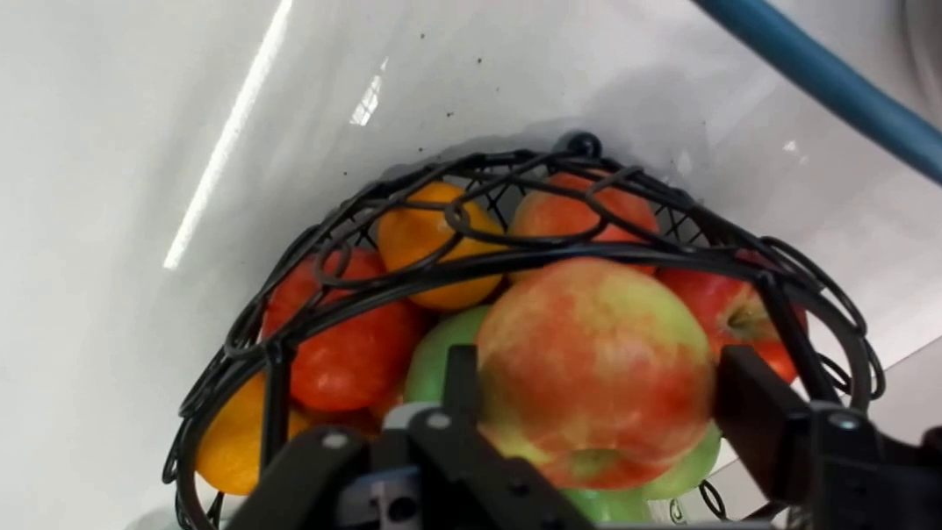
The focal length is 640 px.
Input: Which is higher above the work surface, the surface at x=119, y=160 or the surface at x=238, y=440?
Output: surface at x=238, y=440
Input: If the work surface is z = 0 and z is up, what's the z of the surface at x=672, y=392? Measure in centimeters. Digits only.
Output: 15.4
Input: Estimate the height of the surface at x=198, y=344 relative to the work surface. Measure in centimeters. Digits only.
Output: 0.0
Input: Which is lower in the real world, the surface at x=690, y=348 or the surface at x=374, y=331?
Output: surface at x=374, y=331
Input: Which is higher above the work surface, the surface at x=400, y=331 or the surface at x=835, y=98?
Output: surface at x=835, y=98
